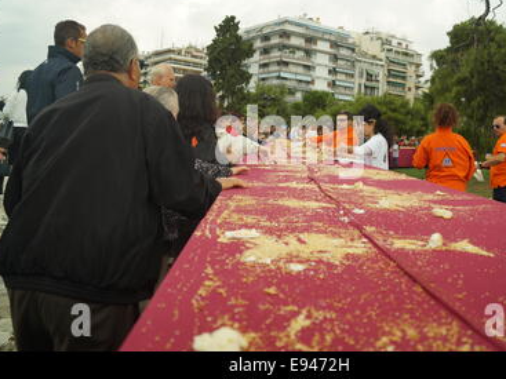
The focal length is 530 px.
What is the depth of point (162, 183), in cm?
170.8
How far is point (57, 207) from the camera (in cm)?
161.0
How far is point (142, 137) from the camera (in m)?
1.701
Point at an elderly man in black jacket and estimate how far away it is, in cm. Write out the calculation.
Position in the image: (93, 204)
Edges: (57, 347), (134, 42)
Size in pixels = √((134 − 57)² + (347 − 42)²) = 315 px
Physical size ≈ 97.7 cm
Distance = focal length × physical size / size in pixels = 530 × 97.7 / 315 = 164.4 cm
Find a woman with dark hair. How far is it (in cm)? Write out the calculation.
Position in the image: (203, 150)
Edges: (162, 276), (204, 79)
Size in pixels = √((204 − 162)² + (276 − 79)²) = 201 px
Physical size ≈ 99.3 cm
Distance = focal length × physical size / size in pixels = 530 × 99.3 / 201 = 261.8 cm
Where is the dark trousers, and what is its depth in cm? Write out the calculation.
Position in the image: (68, 323)
Edges: (11, 319), (131, 327)
Size in pixels = √((131 − 11)² + (327 − 319)²) = 120 px
Physical size ≈ 36.9 cm
Distance = focal length × physical size / size in pixels = 530 × 36.9 / 120 = 163.0 cm
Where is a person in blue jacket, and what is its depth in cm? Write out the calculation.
Position in the image: (57, 69)
Edges: (29, 123), (80, 24)
Size in pixels = √((80 − 29)² + (123 − 24)²) = 111 px
Physical size ≈ 62.5 cm
Distance = focal length × physical size / size in pixels = 530 × 62.5 / 111 = 298.4 cm
